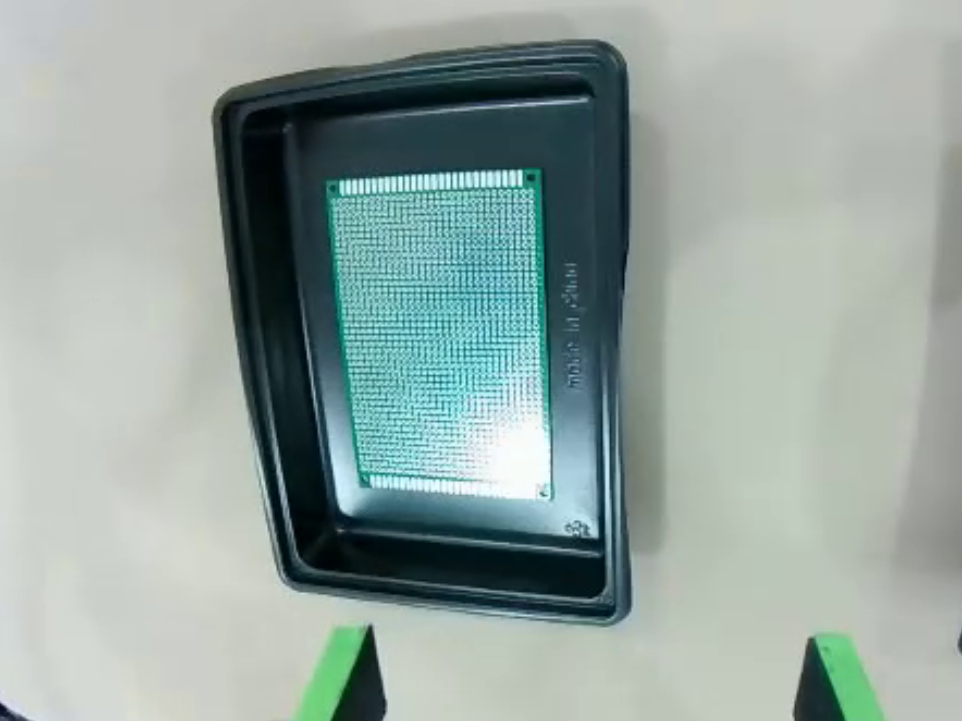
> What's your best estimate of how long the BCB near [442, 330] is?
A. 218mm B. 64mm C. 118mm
C
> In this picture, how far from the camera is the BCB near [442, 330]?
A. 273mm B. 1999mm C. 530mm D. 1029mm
A
